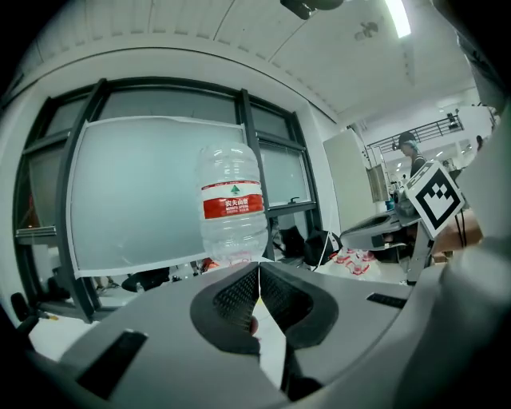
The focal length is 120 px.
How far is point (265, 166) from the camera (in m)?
1.25
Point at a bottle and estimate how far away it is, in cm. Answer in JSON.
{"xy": [233, 219], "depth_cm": 33.6}
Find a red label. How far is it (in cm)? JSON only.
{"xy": [215, 208], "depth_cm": 33.6}
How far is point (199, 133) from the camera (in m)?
0.91
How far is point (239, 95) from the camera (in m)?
1.18
